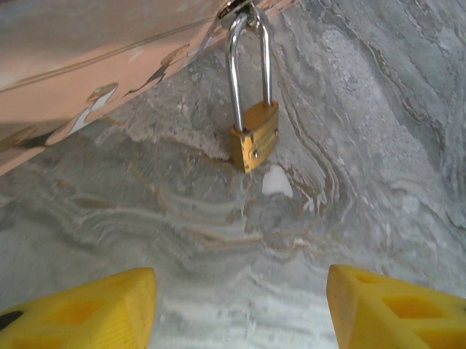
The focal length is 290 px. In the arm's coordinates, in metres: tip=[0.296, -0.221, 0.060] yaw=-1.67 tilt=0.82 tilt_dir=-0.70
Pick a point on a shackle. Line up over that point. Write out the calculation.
Shackle: at (247, 69)
Spot straight below the gripper: (188, 267)
Gap right in the image ≈ 0.030 m
Gap up in the image ≈ 0.109 m
Image right, in the arm's axes = (cos(yaw), sin(yaw)) = (cos(-1.67), sin(-1.67)) = (-0.099, -0.995)
Image up, in the arm's axes = (-sin(yaw), cos(yaw)) = (0.995, -0.099)
Move = gap right × image right + gap up × image up = 0.030 × (-0.099, -0.995) + 0.109 × (0.995, -0.099) = (0.105, -0.041) m
Target = tip + move = (0.296, -0.221) + (0.105, -0.041) = (0.401, -0.262) m
Length of the move = √(0.105² + (-0.041)²) = 0.113 m
Already lined up (within 0.02 m)? 0.113 ≥ 0.02, so no
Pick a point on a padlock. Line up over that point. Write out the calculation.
Padlock: at (255, 142)
Spot straight below the gripper: (188, 267)
Gap right in the image ≈ 0.022 m
Gap up in the image ≈ 0.058 m
Image right, in the arm's axes = (cos(yaw), sin(yaw)) = (cos(-1.67), sin(-1.67)) = (-0.099, -0.995)
Image up, in the arm's axes = (-sin(yaw), cos(yaw)) = (0.995, -0.099)
Move = gap right × image right + gap up × image up = 0.022 × (-0.099, -0.995) + 0.058 × (0.995, -0.099) = (0.056, -0.028) m
Target = tip + move = (0.296, -0.221) + (0.056, -0.028) = (0.352, -0.249) m
Length of the move = √(0.056² + (-0.028)²) = 0.063 m
Already lined up (within 0.02 m)? 0.063 ≥ 0.02, so no
